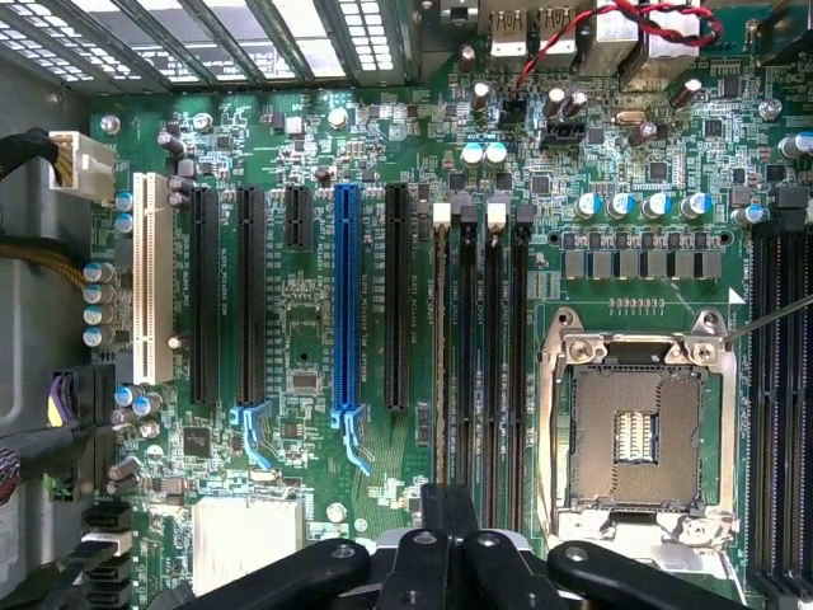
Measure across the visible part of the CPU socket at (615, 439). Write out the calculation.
Real size ≈ 7.7 cm
Opposite edges: (537, 438), (734, 443)
Apparent size = √((734 - 537)² + (443 - 438)²) = 197 px
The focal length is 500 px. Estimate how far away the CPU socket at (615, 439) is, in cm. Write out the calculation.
Depth = focal length · real size / apparent size = 500 · 7.7 / 197 = 19.5 cm
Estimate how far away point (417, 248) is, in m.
0.207
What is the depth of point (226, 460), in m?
0.215
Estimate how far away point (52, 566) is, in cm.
20.8
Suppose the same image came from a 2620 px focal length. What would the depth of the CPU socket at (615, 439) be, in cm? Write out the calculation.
Depth = focal length · real size / apparent size = 2620 · 7.7 / 197 = 102.4 cm
